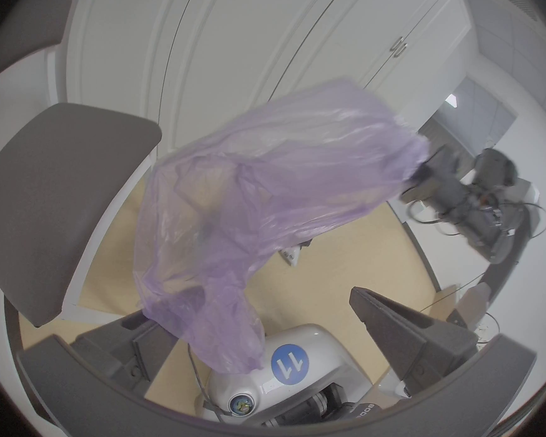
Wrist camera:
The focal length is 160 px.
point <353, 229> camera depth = 48.6 in
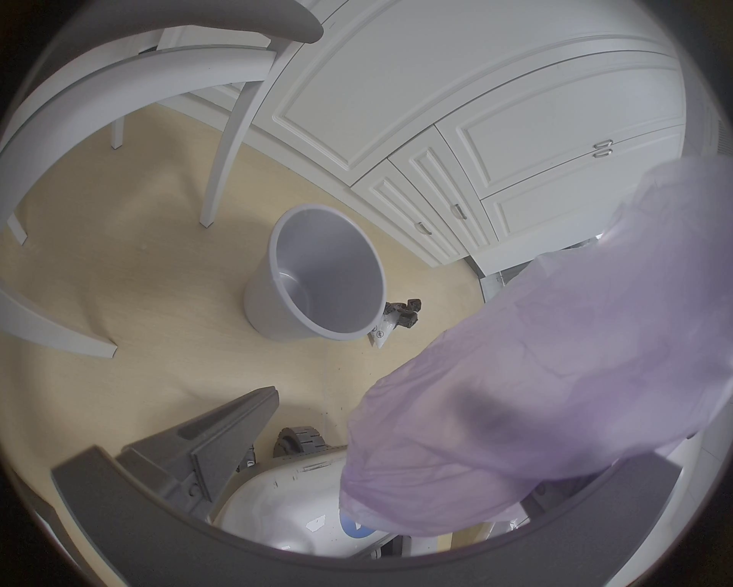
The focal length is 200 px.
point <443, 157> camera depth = 21.6 in
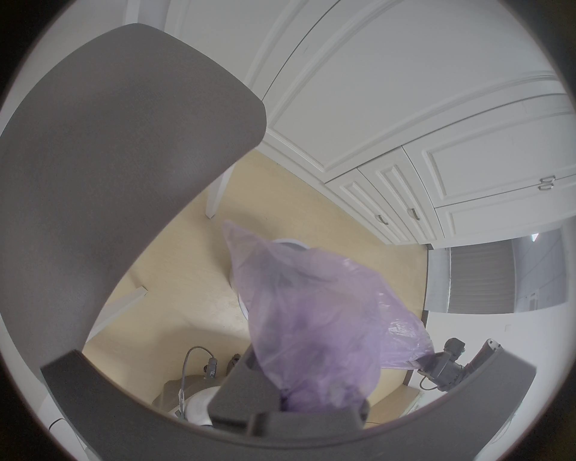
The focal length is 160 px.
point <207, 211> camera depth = 17.0 in
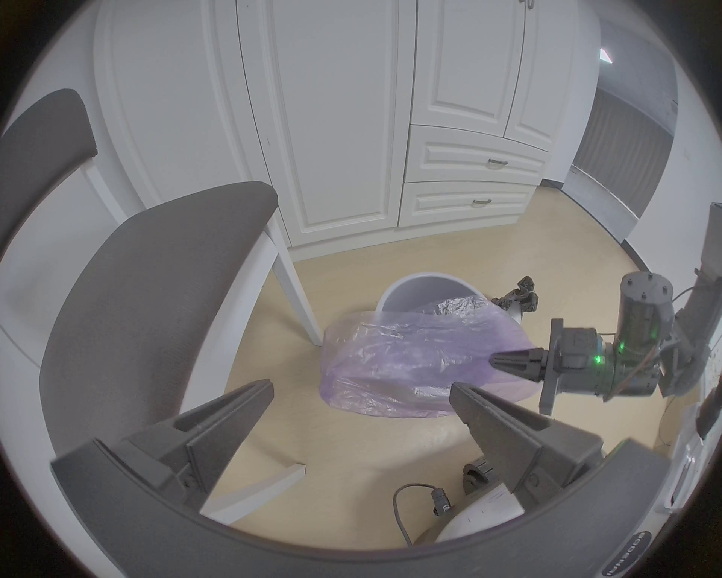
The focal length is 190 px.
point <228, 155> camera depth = 14.5 in
